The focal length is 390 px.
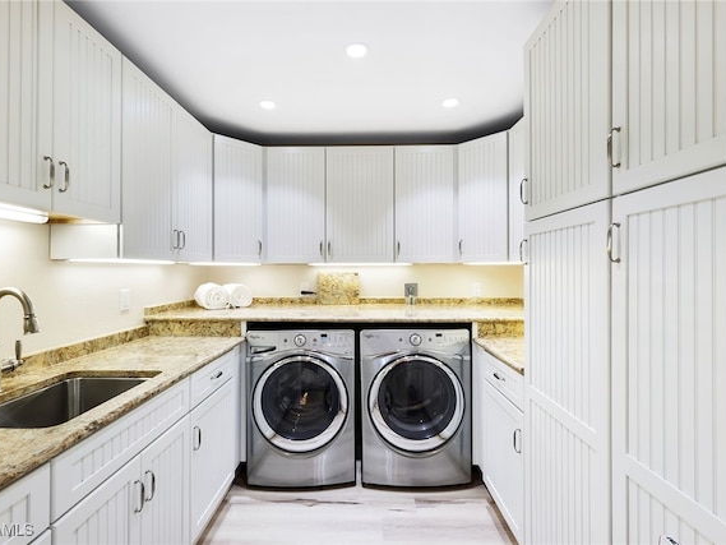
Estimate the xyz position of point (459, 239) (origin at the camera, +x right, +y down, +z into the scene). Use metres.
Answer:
(0.74, -0.25, 3.04)

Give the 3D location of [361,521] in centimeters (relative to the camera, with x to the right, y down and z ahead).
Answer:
(-1, 136, 214)

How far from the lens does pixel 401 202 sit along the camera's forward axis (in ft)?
10.1

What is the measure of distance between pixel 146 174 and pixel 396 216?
5.80 feet

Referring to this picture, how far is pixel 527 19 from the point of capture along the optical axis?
1775 millimetres

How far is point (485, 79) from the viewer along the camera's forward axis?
7.55ft

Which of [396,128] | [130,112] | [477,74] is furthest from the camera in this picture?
[396,128]

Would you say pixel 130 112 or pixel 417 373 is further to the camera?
pixel 417 373

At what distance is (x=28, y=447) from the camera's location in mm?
929

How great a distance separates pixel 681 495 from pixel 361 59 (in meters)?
2.10

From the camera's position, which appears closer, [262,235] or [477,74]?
[477,74]

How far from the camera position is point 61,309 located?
1791 mm

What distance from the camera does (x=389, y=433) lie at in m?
2.45

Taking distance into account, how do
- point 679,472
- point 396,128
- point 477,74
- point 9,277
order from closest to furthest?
point 679,472
point 9,277
point 477,74
point 396,128

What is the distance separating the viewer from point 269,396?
8.00 feet

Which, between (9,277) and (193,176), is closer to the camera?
(9,277)

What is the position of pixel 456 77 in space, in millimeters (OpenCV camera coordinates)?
(530, -1115, 2255)

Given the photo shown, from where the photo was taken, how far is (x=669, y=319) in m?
0.90

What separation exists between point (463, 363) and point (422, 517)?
0.89 m

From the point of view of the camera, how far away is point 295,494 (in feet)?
7.84

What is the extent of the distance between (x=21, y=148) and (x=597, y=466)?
201cm

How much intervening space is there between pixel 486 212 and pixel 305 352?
5.42 feet

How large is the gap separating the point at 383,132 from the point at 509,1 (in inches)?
58.2
